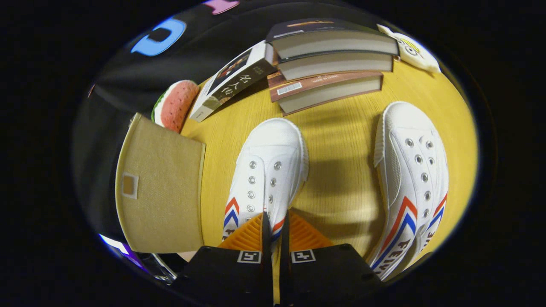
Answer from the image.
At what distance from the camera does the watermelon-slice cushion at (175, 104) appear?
35.1 centimetres
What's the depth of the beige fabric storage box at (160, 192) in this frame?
16.2 centimetres
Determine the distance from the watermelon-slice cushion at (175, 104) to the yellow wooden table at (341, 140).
50.3 centimetres
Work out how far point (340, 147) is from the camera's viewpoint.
15.9 centimetres
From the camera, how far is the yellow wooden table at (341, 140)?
16.0 centimetres
